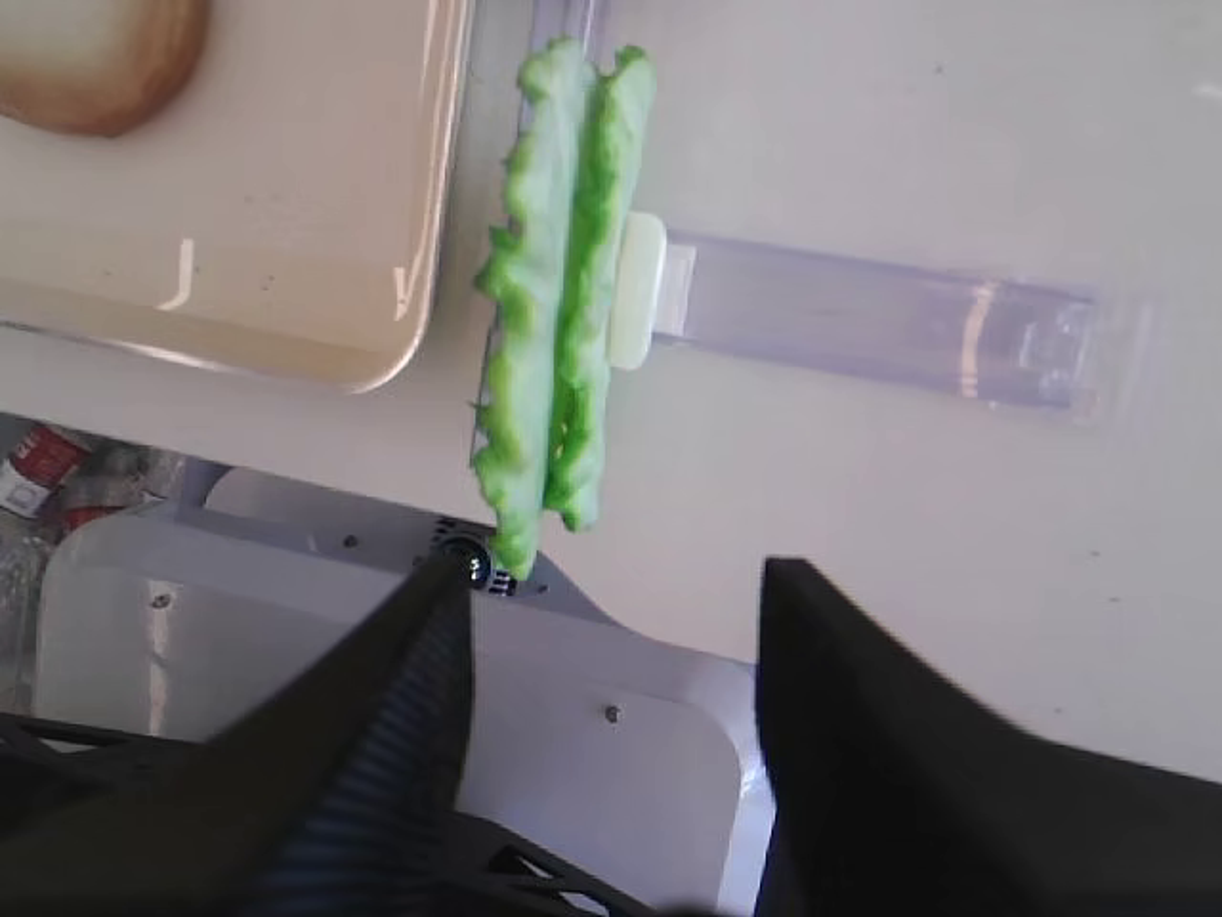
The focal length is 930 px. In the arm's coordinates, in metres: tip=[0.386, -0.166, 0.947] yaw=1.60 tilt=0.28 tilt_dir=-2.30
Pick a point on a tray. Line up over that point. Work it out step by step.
Tray: at (256, 230)
Going straight down, the gripper lands at: (722, 409)
Offset right in the image: about -0.153 m
Offset up in the image: about 0.053 m
Image right, in the arm's axes = (cos(yaw), sin(yaw)) = (cos(1.60), sin(1.60)) = (-0.029, 1.000)
Image up, in the arm's axes = (-sin(yaw), cos(yaw)) = (-1.000, -0.029)
Move = offset right * image right + offset up * image up = -0.153 * (-0.029, 1.000) + 0.053 * (-1.000, -0.029) = (-0.049, -0.155) m
Goal = tip + move = (0.386, -0.166) + (-0.049, -0.155) = (0.337, -0.321) m
Length of the move = sqrt((-0.049)^2 + (-0.155)^2) = 0.163 m
Lined up before moving (within 0.02 m)? 0.163 >= 0.02, so no
